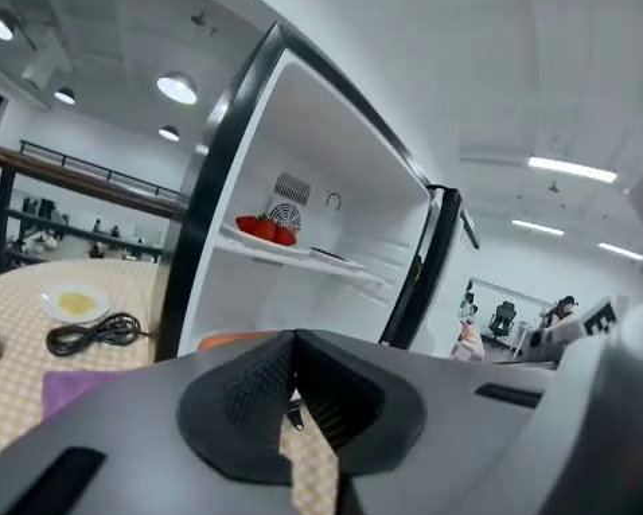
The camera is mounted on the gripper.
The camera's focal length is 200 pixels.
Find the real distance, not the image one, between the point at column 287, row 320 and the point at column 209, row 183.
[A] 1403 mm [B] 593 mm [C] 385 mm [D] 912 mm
C
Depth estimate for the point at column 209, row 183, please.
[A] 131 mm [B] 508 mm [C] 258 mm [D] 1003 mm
A
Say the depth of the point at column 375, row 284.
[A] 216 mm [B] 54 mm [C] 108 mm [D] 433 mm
D
